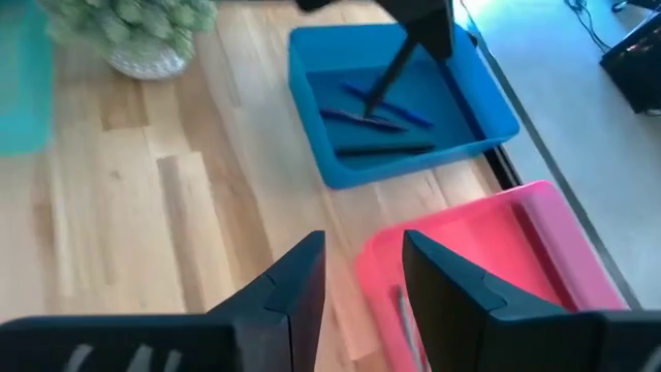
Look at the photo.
You're trying to reach the pink plastic bin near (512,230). Move left or right? Reply in plain English. -> Confirmed: right.
Is the pink plastic bin beyond where the jaws end up after a 500 millimeters advance along their pointing direction? Answer yes or no. -> No.
